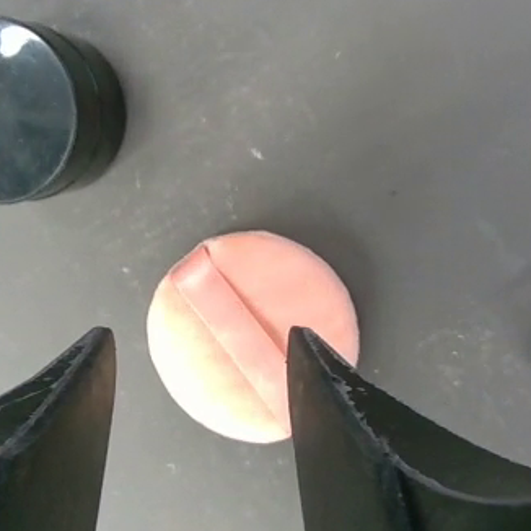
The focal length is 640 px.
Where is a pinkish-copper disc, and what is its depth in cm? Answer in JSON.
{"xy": [228, 302], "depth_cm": 17.0}
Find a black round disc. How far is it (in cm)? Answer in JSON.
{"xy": [18, 101], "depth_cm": 15.2}
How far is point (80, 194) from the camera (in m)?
0.187
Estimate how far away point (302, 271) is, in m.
0.167
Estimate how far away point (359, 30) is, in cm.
16.2
